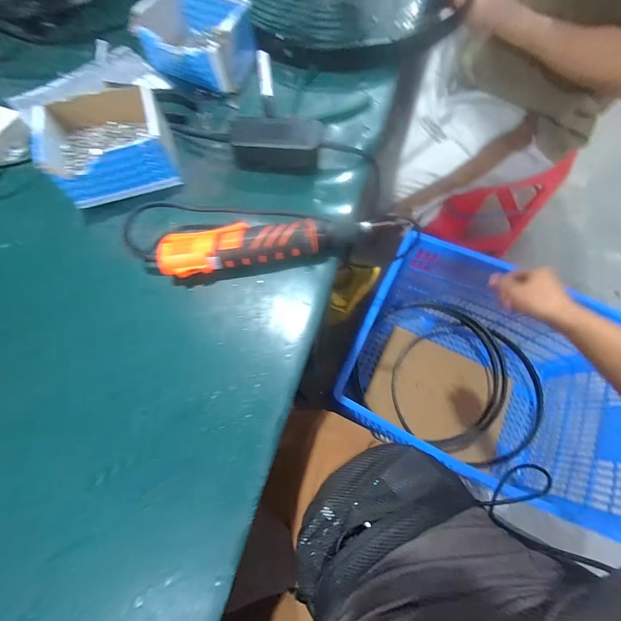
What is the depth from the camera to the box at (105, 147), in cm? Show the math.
Edges: (34, 162), (169, 129)
True size parallel to the image plane ~ 18.0 cm
Size in pixels = sqrt((169 - 34)**2 + (162 - 129)**2) = 139 px
Focal length ~ 310 px
Depth = focal length * true size / size in pixels = 310 * 18.0 / 139 = 40.1 cm
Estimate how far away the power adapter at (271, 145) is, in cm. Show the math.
Edges: (229, 137), (323, 140)
True size parallel to the image plane ~ 12.8 cm
Size in pixels = sqrt((323 - 229)**2 + (140 - 137)**2) = 94 px
Depth = focal length * true size / size in pixels = 310 * 12.8 / 94 = 42.2 cm
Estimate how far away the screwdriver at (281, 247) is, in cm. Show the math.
Edges: (154, 258), (407, 221)
True size parallel to the image plane ~ 30.5 cm
Size in pixels = sqrt((407 - 154)**2 + (258 - 221)**2) = 256 px
Depth = focal length * true size / size in pixels = 310 * 30.5 / 256 = 36.9 cm
